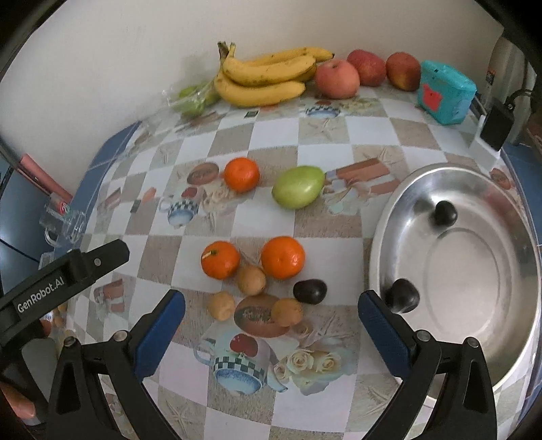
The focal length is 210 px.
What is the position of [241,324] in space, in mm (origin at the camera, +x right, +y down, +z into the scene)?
(-27, 85, 178)

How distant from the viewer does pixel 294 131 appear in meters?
0.258

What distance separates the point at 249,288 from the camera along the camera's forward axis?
0.562 feet

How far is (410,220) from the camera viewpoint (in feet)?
0.552

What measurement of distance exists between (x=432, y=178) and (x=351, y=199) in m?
0.092

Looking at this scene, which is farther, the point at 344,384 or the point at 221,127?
the point at 221,127

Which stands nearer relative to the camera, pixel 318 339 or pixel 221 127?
pixel 318 339

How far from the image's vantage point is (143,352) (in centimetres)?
5.9

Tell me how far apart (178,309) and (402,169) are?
251mm

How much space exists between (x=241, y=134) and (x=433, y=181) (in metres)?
0.260

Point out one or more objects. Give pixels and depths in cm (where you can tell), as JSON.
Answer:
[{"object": "teal box", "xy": [445, 91]}, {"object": "black charger", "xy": [496, 126]}, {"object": "steel bowl", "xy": [471, 287]}, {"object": "green fruit", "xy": [298, 187], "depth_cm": 18.4}]

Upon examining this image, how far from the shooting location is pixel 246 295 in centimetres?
18.9

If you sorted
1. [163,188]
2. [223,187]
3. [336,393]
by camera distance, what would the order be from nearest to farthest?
1. [336,393]
2. [223,187]
3. [163,188]

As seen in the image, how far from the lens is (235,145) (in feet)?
0.905

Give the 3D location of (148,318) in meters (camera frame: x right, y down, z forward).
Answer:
(-0.053, 0.038, 0.074)

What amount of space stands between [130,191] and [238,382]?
1.150 ft

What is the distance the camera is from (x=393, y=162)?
0.202 metres

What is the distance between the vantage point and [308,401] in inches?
5.24
